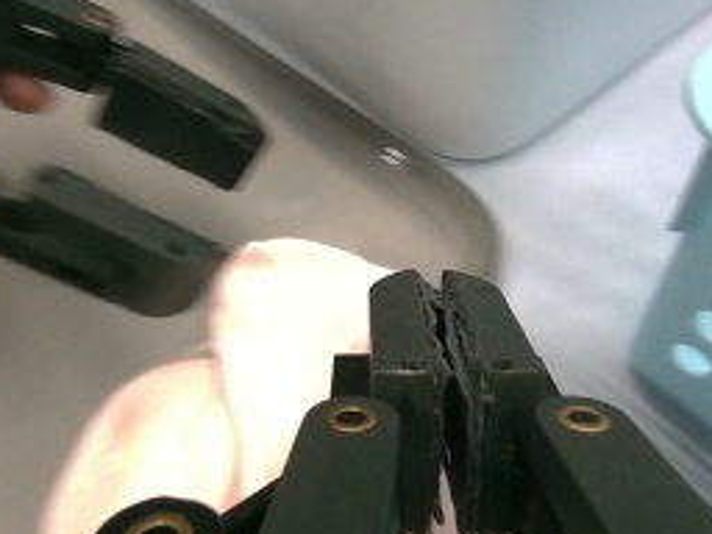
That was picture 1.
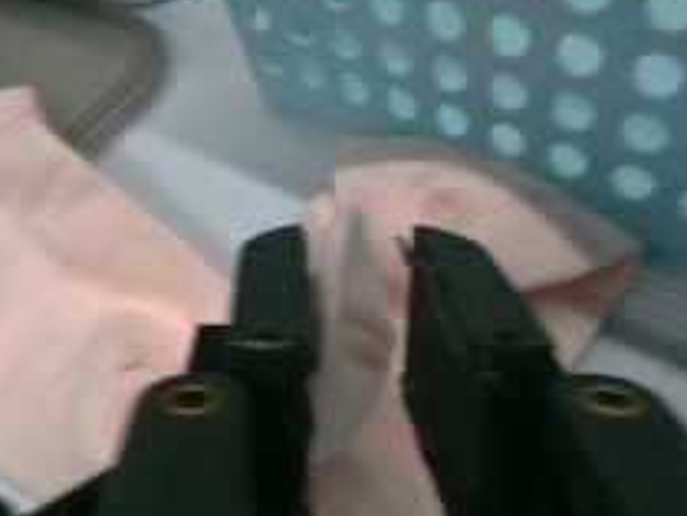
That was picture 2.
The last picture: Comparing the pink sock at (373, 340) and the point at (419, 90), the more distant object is the point at (419, 90).
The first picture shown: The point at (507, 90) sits 17.1 cm from the camera.
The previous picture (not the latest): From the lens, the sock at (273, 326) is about 12.5 cm away.
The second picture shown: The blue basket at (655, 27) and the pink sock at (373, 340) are 7.4 cm apart.
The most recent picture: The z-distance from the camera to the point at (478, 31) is 15.2 cm.
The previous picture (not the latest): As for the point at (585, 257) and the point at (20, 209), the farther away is the point at (585, 257).
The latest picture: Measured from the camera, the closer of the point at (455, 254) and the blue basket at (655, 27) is the point at (455, 254).
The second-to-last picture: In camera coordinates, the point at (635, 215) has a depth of 18.1 cm.
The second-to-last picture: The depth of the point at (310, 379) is 11.6 cm.
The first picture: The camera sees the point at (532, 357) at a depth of 7.6 cm.
